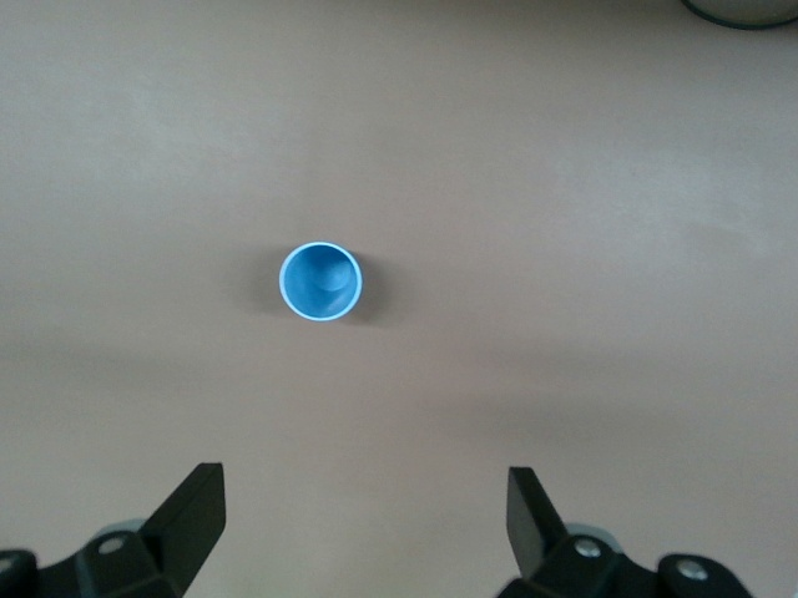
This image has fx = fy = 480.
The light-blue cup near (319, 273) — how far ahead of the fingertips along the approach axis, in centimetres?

41.7

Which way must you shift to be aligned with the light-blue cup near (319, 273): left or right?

left

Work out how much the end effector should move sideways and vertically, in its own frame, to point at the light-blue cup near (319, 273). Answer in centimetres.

left: 8.3, up: 4.4

